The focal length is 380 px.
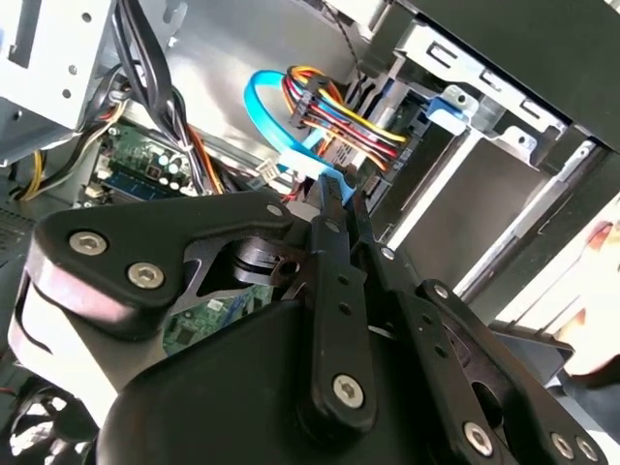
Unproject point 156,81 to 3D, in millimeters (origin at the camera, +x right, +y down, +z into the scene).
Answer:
(-76, -74, 191)

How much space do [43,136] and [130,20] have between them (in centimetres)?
8.2

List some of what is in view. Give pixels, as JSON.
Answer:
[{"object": "blue cable", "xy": [258, 114]}]

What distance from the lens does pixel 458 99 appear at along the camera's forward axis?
16.4 centimetres

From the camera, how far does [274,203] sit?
0.117m

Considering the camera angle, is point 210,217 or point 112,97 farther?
point 112,97

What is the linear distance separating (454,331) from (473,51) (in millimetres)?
105

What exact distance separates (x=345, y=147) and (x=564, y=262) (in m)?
0.319

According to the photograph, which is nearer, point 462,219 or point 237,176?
point 462,219

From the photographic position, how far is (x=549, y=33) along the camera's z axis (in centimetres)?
13.8

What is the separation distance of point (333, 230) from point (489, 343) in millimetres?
55

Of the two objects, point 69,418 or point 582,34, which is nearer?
point 582,34

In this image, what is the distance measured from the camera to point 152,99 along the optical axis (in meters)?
0.208

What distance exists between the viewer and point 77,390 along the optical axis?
71 millimetres

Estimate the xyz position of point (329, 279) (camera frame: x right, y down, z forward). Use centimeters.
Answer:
(0.5, 1.2, 9.0)

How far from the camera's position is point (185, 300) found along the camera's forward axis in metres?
0.094

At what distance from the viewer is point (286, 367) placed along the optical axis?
2.82 inches

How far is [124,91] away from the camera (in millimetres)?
262
